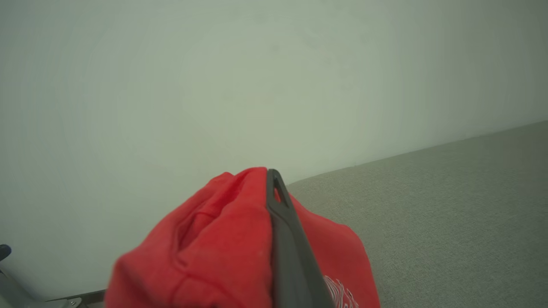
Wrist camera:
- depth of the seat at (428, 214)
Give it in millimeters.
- The seat at (428, 214) appears at a camera distance of 319 millimetres.
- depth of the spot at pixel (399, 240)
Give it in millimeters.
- The spot at pixel (399, 240) appears at a camera distance of 292 millimetres.
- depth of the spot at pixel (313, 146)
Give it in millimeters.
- The spot at pixel (313, 146) appears at a camera distance of 581 millimetres.
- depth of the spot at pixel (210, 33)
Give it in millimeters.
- The spot at pixel (210, 33) appears at a camera distance of 454 millimetres.
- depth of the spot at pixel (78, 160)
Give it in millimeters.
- The spot at pixel (78, 160) appears at a camera distance of 533 millimetres.
